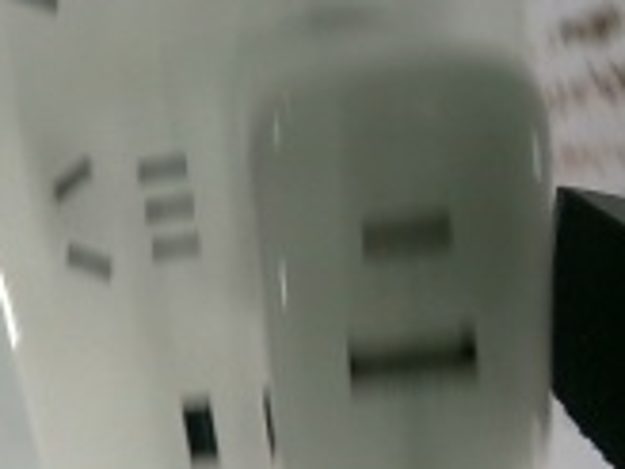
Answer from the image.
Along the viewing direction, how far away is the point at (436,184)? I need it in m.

roughly 0.105 metres

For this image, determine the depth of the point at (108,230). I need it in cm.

roughly 12.8 centimetres

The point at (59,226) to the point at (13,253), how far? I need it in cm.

roughly 0.9 centimetres

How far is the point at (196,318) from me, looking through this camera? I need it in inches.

roughly 5.3 inches

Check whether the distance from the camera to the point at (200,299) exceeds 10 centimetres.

yes

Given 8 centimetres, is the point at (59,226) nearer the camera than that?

no

